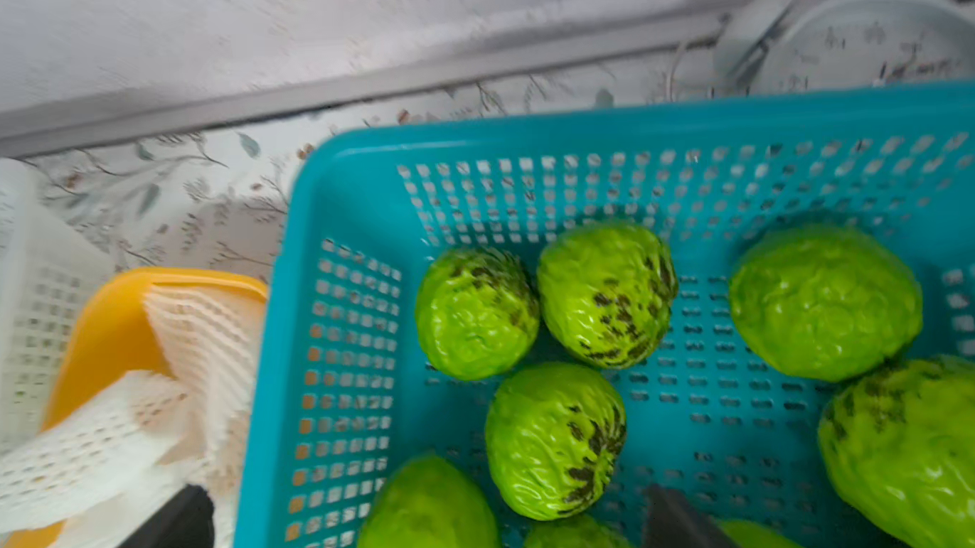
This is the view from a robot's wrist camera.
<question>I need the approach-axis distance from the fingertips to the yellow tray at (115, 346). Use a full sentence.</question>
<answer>The approach depth from the fingertips to the yellow tray is about 0.199 m.</answer>
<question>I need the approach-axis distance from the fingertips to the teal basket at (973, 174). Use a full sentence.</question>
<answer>The approach depth from the fingertips to the teal basket is about 0.134 m.</answer>
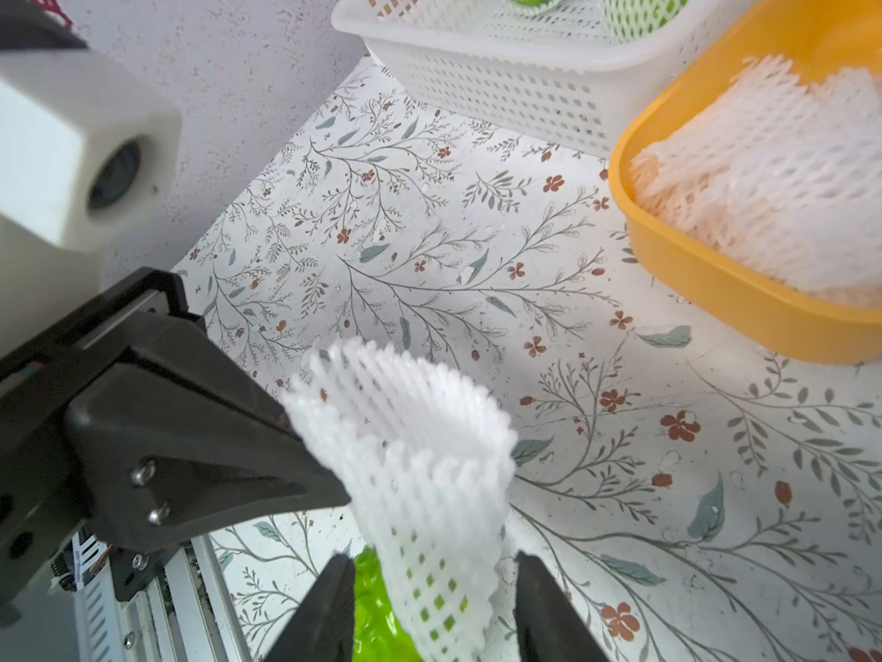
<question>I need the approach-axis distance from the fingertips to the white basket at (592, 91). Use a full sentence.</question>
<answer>The approach depth from the fingertips to the white basket is about 0.223 m.</answer>
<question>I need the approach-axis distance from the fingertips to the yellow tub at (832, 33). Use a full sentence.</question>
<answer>The approach depth from the fingertips to the yellow tub is about 0.255 m.</answer>
